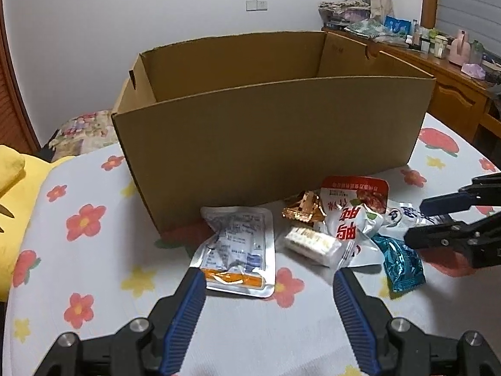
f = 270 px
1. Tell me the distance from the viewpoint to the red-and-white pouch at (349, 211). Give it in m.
0.230
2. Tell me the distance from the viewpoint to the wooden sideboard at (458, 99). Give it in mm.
1030
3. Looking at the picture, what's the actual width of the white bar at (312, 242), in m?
0.022
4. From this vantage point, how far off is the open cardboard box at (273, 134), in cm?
20.1
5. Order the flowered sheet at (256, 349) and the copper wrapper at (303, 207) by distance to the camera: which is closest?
flowered sheet
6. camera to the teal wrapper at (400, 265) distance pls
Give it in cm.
19.2
